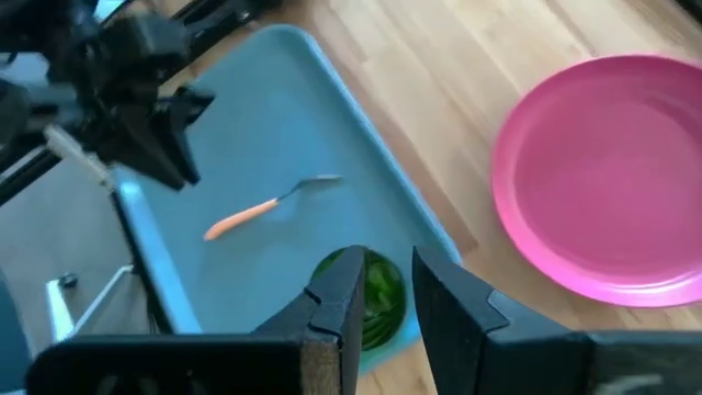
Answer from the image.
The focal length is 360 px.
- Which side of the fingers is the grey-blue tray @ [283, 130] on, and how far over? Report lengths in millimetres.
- left: 113 millimetres
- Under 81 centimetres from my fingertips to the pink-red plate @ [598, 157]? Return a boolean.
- true
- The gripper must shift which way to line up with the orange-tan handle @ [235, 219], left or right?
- left
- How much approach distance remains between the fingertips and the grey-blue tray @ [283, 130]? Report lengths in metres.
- around 0.391 metres
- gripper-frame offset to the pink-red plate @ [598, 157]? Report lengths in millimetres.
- right: 247 millimetres, down: 36 millimetres and forward: 274 millimetres
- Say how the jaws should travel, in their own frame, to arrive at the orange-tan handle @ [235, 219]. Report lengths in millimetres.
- left: 176 millimetres, down: 139 millimetres and forward: 340 millimetres
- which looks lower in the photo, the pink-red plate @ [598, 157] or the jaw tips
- the jaw tips
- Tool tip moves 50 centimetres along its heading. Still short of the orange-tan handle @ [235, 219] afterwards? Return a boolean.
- false
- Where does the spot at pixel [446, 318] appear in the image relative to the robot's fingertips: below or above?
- below
